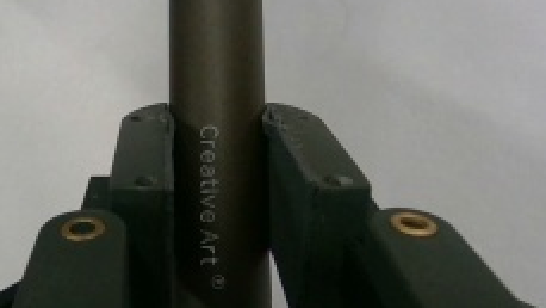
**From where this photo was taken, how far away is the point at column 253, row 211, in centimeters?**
8.6 cm.

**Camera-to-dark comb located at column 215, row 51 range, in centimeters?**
8.7 cm.

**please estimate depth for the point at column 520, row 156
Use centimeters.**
16.5 cm.

